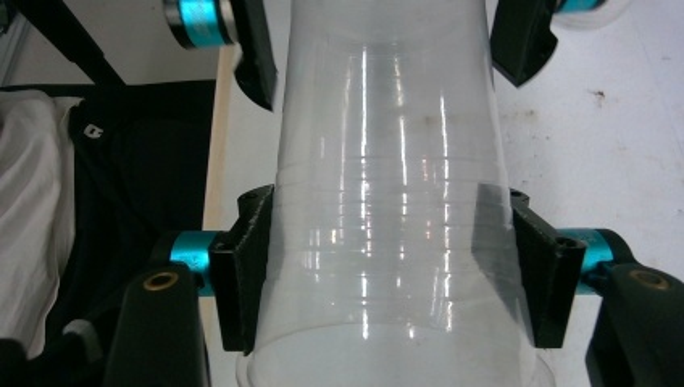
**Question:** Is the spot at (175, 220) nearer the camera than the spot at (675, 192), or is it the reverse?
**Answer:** The spot at (675, 192)

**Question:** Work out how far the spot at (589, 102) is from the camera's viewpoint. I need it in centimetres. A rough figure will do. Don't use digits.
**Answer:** Twenty-four centimetres

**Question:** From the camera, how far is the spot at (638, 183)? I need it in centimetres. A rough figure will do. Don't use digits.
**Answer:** Twenty-two centimetres

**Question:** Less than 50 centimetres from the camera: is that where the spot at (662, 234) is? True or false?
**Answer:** True

